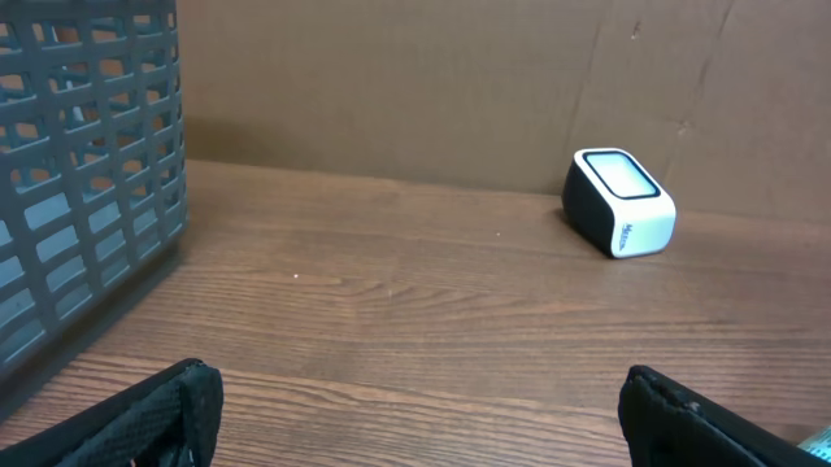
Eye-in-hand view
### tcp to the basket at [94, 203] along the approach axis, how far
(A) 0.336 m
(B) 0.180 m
(B) 0.180 m

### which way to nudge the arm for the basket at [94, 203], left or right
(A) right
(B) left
(B) left

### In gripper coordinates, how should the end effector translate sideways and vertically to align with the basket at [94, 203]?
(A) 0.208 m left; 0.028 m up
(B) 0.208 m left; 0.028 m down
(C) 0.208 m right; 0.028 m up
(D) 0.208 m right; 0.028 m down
(B) 0.208 m left; 0.028 m down

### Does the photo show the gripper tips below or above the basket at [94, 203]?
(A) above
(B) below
(B) below

